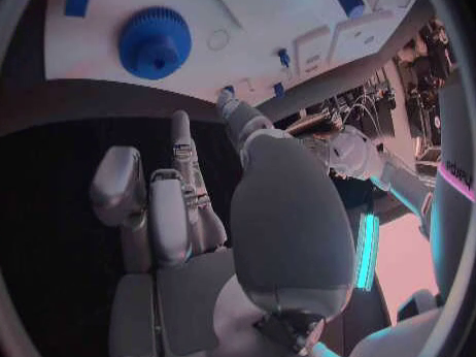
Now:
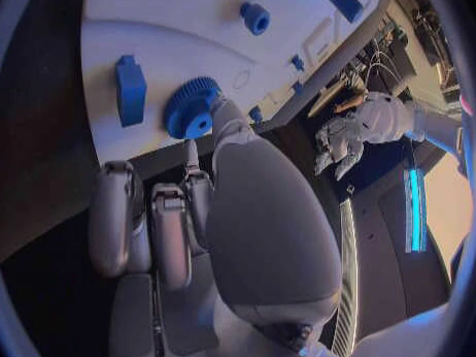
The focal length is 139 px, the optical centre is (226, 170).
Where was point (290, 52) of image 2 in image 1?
[278, 41]
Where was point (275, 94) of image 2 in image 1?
[254, 83]
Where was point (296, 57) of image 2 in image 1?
[283, 50]
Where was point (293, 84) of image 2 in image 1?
[275, 83]
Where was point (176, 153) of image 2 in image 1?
[132, 100]
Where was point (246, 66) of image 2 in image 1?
[226, 26]
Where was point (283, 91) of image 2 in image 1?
[263, 84]
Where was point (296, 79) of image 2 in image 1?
[279, 80]
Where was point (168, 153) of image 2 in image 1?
[123, 95]
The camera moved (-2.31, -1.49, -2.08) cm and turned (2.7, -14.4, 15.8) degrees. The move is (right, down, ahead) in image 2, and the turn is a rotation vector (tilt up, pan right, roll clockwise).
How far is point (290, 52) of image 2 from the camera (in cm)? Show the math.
Match in image 1: (278, 41)
Lens distortion: too large to triangulate
Estimated depth ≈ 14.7 cm
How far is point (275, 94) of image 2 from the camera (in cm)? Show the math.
Match in image 1: (254, 83)
Lens distortion: too large to triangulate
Estimated depth ≈ 24.4 cm
